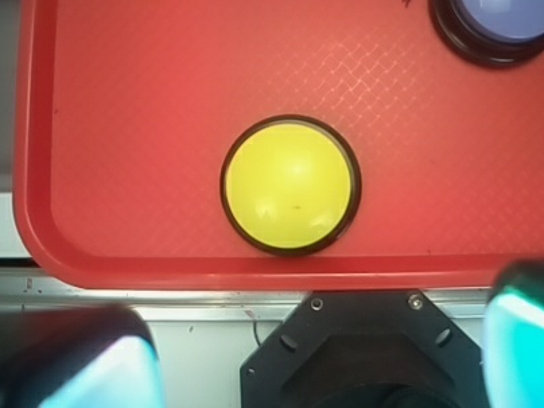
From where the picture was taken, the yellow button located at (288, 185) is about 9.8 in away.
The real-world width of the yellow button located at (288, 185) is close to 3.1 in.
